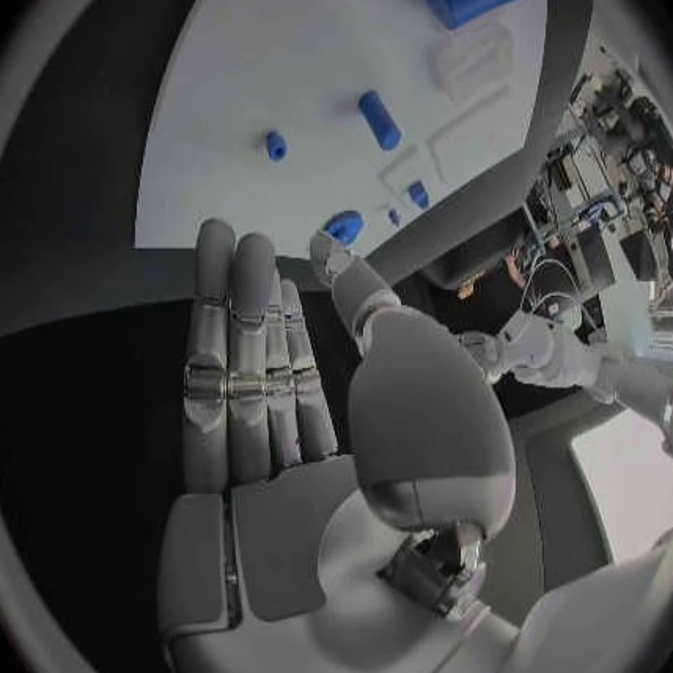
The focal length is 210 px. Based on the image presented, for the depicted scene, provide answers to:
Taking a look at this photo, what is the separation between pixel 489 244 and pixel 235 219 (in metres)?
1.558

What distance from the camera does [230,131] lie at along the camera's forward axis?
10.8 centimetres

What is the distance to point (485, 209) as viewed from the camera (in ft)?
1.479

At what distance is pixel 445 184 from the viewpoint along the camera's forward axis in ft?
0.924

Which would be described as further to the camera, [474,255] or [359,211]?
[474,255]

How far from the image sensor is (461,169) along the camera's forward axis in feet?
0.818

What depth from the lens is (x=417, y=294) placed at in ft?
7.222

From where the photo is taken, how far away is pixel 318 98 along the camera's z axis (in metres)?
0.113

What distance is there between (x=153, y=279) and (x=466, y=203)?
0.574 m

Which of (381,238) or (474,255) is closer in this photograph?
(381,238)

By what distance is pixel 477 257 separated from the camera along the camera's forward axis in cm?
124.1

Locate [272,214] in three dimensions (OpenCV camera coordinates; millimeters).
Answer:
(-69, -106, 210)

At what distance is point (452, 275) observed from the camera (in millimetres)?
1406

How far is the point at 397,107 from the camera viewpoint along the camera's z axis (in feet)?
0.456

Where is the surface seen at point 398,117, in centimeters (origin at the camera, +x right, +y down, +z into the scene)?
(5.7, -16.1, 14.9)

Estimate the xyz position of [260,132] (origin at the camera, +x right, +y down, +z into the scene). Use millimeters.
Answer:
(-55, -118, 120)

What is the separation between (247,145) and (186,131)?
4.6cm

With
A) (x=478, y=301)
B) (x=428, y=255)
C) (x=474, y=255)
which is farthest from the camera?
(x=478, y=301)

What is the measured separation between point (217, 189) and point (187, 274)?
123 millimetres

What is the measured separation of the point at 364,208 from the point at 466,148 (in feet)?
0.525

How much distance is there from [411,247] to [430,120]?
0.395 m

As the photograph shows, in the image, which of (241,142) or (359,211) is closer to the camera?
(241,142)

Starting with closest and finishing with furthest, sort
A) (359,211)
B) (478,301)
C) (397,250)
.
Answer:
(359,211) < (397,250) < (478,301)
